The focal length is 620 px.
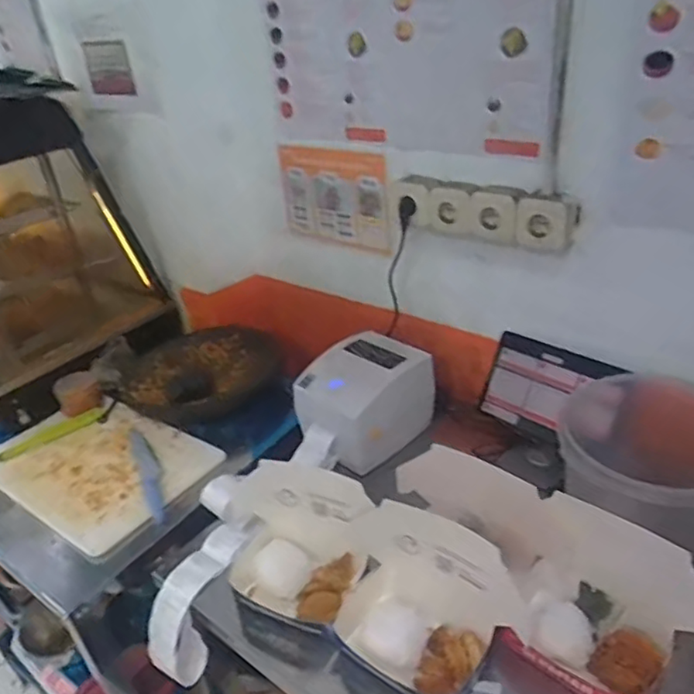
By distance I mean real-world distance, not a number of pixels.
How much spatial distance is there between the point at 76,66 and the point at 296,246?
65.8cm

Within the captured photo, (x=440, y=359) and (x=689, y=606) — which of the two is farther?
(x=440, y=359)

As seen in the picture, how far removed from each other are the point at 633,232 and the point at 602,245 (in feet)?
0.161

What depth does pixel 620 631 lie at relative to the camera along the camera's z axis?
75.8 centimetres

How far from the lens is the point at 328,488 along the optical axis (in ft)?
2.872

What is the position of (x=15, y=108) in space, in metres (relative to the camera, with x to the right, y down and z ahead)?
(-0.637, -0.459, 1.186)

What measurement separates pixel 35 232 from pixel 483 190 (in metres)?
0.947

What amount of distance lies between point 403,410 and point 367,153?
0.476 m

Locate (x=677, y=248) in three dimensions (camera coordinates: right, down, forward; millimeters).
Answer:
(473, -141, 883)

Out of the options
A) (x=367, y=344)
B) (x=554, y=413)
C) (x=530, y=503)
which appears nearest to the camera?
(x=530, y=503)

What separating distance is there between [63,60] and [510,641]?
1503 millimetres

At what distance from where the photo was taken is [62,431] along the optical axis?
129.8cm

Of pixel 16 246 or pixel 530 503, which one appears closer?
pixel 530 503

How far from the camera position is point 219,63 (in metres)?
1.258

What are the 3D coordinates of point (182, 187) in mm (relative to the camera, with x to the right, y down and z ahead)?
(-385, -372, 1443)

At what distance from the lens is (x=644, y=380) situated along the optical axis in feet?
2.968

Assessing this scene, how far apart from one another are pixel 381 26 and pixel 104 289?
32.97 inches

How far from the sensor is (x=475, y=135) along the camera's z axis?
105.3 cm

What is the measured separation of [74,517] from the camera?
42.32 inches

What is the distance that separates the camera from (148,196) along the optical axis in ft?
4.806

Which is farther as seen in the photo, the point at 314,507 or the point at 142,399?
the point at 142,399

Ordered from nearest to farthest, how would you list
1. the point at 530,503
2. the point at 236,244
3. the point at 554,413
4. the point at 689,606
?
the point at 689,606
the point at 530,503
the point at 554,413
the point at 236,244

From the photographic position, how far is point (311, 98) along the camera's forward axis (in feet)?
3.918
